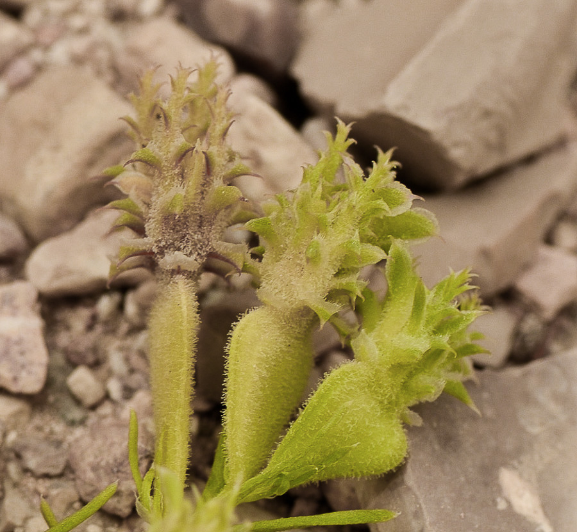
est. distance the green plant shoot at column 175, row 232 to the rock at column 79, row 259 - 1.5 cm
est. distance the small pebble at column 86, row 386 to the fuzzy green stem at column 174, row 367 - 1.1 cm
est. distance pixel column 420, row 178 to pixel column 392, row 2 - 1.7 cm
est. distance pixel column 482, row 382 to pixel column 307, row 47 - 3.4 cm
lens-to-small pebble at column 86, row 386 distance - 6.3 cm
